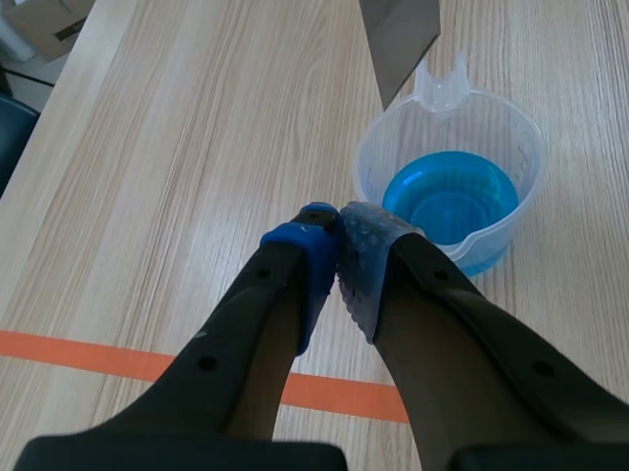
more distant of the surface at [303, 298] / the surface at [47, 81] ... The surface at [47, 81].
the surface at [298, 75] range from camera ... 16 inches.
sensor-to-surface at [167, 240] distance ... 15 inches.
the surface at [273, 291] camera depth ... 3 inches.
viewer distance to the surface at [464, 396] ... 3 inches.
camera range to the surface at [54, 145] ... 18 inches.
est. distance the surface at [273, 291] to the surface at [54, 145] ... 19 inches.
